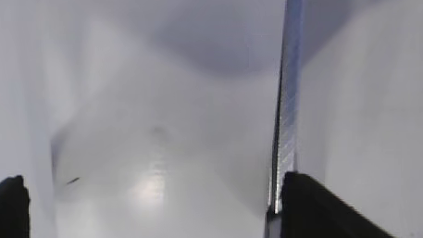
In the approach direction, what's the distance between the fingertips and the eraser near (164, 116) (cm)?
1.0 cm
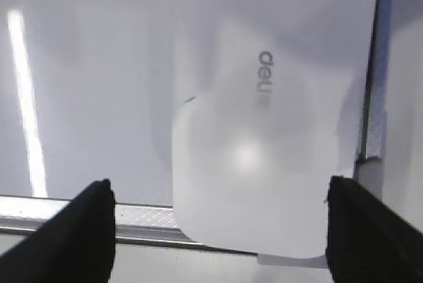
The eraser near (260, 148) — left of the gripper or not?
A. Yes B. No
B
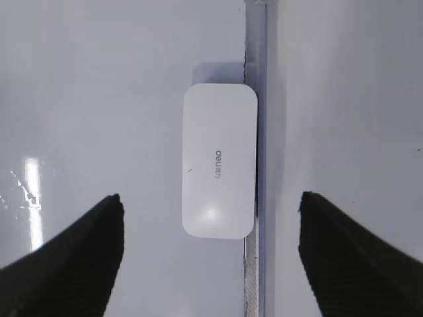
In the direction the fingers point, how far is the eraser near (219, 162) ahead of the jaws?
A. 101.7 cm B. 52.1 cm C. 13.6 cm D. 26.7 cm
C
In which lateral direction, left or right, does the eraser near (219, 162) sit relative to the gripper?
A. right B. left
A
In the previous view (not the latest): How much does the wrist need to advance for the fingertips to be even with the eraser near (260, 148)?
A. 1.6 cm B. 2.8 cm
B
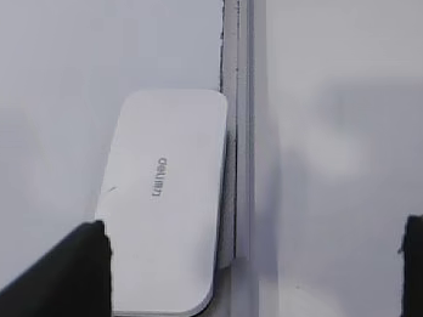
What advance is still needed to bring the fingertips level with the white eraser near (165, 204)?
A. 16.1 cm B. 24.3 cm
A
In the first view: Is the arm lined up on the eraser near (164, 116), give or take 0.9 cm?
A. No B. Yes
A
